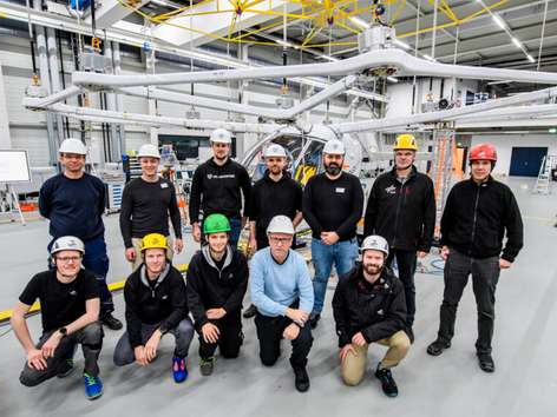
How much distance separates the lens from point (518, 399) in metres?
2.47

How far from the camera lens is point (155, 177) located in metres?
3.63

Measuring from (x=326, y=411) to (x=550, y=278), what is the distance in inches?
178

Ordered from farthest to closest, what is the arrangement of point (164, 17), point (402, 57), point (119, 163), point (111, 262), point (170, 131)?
1. point (170, 131)
2. point (119, 163)
3. point (164, 17)
4. point (111, 262)
5. point (402, 57)

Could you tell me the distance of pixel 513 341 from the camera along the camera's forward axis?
326 centimetres

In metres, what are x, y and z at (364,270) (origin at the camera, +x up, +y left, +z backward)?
(-0.49, -0.68, -2.64)

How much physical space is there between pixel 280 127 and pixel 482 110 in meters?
3.29

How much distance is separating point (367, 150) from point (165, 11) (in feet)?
29.4

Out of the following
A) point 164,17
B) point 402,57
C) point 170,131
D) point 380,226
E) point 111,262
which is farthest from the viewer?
point 170,131

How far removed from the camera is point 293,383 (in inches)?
104

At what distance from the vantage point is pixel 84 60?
2818mm

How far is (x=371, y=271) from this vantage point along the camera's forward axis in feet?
8.48

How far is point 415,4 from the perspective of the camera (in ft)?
38.5

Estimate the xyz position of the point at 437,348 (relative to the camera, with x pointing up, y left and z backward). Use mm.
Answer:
(-1282, -1459, -3037)

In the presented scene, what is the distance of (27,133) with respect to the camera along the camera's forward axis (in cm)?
1103

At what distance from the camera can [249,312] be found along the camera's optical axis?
12.3 ft

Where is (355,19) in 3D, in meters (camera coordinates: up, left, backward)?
(6.21, -2.55, -10.92)

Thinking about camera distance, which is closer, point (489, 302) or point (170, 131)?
point (489, 302)

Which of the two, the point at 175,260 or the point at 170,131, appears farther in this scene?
the point at 170,131

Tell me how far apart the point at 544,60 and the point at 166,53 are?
20.0 metres

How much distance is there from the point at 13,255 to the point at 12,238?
136cm

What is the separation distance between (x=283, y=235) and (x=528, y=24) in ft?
53.4

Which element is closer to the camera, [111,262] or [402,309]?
[402,309]
